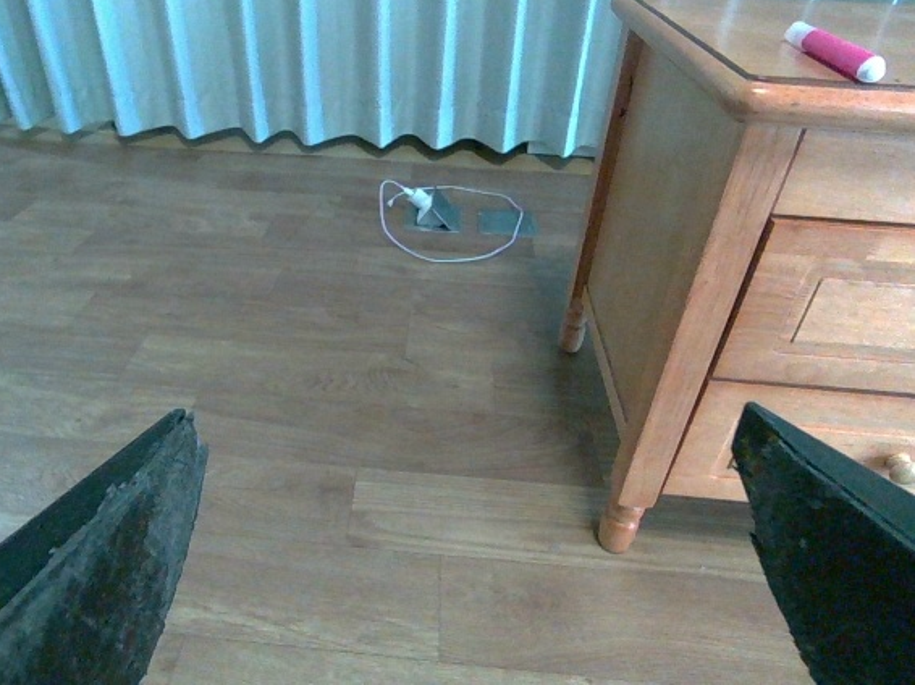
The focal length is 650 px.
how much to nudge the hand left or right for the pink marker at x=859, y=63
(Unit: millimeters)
280 millimeters to the right
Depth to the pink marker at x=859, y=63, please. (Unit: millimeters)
400 millimeters
